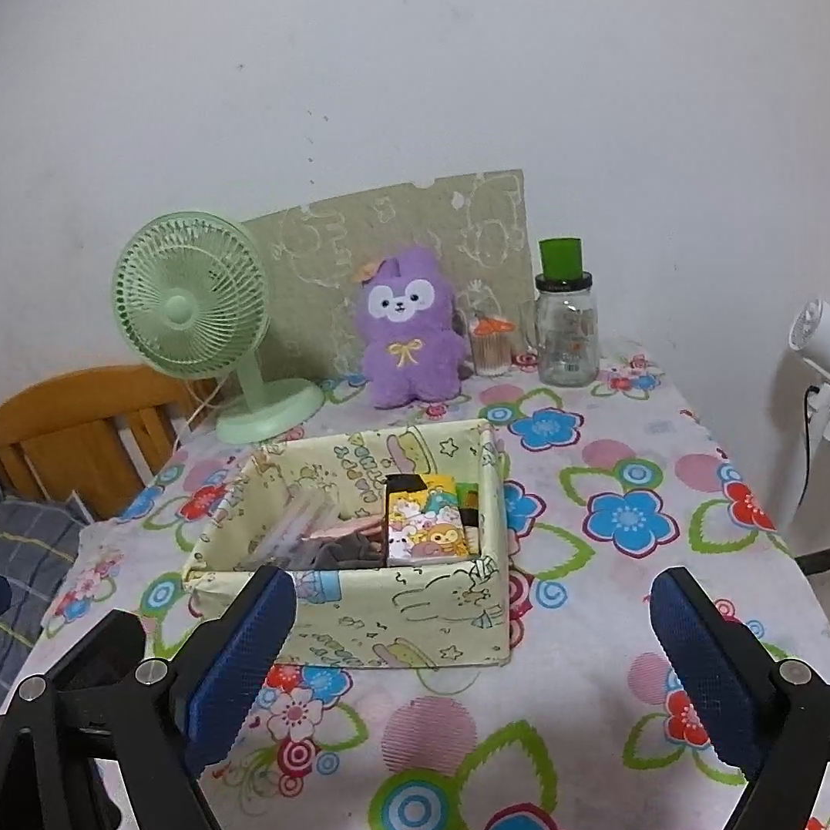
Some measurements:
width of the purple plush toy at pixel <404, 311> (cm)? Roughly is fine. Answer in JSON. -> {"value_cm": 12}
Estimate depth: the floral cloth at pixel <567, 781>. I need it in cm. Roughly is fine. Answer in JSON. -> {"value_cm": 21}
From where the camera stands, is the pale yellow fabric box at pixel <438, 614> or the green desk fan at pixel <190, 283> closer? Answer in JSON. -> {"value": "pale yellow fabric box"}
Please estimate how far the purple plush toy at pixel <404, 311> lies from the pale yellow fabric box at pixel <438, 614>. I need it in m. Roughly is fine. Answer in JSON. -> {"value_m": 0.44}
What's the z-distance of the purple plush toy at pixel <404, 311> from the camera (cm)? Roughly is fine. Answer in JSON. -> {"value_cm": 60}
